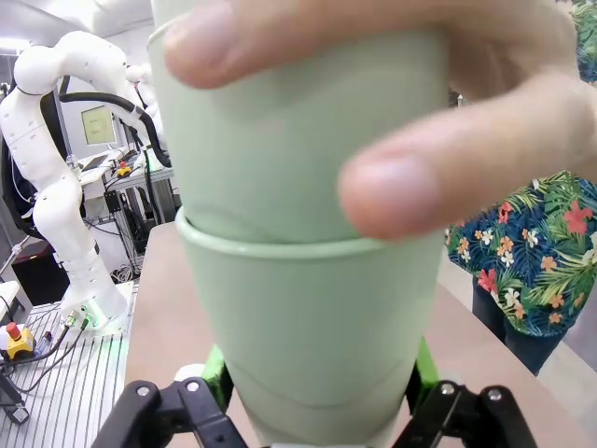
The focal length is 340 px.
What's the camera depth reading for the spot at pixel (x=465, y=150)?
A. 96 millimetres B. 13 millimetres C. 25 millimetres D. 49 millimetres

D.

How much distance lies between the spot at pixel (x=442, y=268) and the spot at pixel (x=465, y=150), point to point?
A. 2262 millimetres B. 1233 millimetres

A.

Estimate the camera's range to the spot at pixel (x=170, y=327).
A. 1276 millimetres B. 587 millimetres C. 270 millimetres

B.

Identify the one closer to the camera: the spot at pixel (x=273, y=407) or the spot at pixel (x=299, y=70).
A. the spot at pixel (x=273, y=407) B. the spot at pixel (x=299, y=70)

B.

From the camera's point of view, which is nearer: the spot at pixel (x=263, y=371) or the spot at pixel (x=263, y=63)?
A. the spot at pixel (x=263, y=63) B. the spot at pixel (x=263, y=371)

A.

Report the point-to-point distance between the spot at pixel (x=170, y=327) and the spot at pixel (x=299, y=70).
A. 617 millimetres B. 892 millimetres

A.

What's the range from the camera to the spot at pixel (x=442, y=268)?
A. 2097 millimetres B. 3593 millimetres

A.

